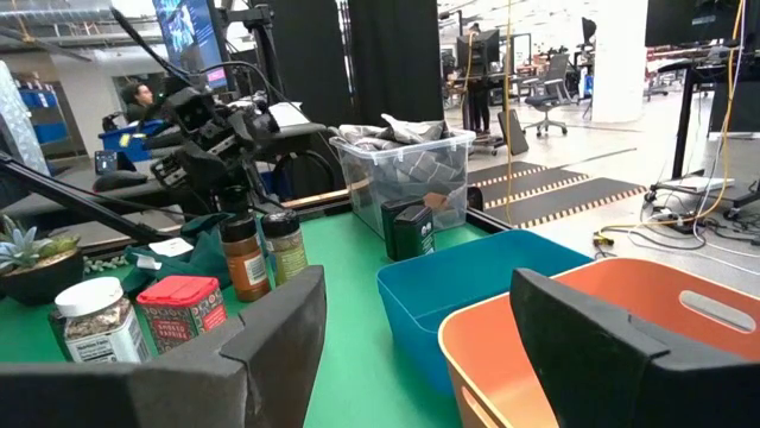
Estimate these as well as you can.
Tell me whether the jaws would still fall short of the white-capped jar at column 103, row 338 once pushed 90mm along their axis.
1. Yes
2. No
1
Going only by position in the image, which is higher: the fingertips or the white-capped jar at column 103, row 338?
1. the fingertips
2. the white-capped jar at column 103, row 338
1
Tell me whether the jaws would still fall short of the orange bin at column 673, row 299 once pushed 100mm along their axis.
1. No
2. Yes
2
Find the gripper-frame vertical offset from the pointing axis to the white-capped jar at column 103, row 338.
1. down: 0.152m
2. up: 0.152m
1
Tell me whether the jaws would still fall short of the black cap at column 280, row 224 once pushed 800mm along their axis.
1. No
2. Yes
1
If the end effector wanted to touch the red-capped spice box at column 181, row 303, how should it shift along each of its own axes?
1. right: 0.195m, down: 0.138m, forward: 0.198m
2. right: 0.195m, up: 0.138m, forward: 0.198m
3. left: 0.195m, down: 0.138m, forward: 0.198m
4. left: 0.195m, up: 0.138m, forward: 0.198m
3
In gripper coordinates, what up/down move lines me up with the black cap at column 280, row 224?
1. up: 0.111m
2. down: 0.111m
2
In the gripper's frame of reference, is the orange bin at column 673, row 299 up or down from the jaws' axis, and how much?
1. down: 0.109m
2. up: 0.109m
1
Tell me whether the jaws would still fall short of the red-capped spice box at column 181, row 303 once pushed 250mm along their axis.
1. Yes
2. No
2
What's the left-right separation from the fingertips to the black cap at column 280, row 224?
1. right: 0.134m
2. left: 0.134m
2
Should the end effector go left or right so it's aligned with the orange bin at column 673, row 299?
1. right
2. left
1
